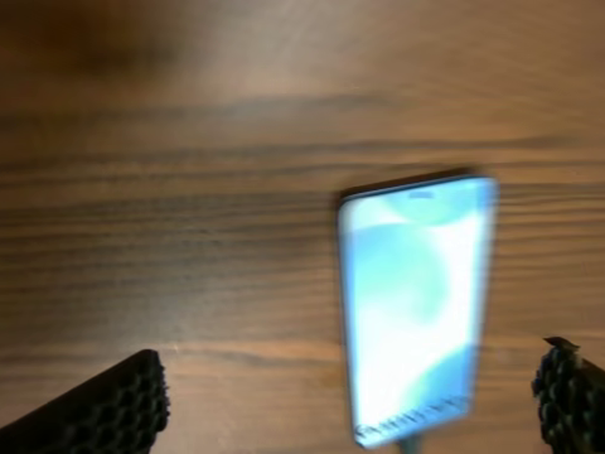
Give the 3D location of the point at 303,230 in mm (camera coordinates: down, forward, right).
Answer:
(1, 177, 1)

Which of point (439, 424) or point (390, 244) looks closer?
point (390, 244)

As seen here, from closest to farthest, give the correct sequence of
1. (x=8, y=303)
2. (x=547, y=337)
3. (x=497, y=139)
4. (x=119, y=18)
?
(x=119, y=18), (x=8, y=303), (x=497, y=139), (x=547, y=337)

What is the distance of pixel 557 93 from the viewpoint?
7.14 inches

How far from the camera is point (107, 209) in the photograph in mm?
155

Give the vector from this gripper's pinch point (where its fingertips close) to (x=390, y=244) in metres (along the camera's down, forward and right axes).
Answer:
(-0.026, 0.086, 0.032)

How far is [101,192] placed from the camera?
0.15 m

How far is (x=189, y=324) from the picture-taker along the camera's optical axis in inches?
7.15

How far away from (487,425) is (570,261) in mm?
128

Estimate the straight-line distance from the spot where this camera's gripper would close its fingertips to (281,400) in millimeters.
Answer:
131

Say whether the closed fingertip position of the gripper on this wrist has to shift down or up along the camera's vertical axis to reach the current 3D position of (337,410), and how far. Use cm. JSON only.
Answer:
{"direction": "down", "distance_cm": 6.8}

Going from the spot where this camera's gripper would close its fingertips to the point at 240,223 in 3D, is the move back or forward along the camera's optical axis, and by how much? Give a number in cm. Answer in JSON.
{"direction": "forward", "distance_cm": 7.4}

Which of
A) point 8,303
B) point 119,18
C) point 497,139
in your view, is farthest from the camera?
point 497,139

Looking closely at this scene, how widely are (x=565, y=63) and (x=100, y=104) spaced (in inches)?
7.59

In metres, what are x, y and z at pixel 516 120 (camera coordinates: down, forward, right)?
(-0.050, 0.181, 0.099)

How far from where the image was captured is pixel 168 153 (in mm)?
152

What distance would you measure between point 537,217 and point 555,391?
0.488ft

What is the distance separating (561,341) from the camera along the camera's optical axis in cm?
25.5

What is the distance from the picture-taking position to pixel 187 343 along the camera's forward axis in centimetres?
18.5

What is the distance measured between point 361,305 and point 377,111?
8.8 cm

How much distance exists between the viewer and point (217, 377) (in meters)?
0.20

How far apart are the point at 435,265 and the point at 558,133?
0.09 metres

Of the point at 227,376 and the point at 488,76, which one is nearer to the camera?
the point at 488,76

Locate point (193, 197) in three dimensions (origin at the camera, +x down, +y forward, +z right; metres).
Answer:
(-0.011, 0.160, -0.041)

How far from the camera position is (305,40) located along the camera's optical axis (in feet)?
0.48

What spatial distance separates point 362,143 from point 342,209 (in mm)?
29

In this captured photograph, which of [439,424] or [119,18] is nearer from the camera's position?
[119,18]
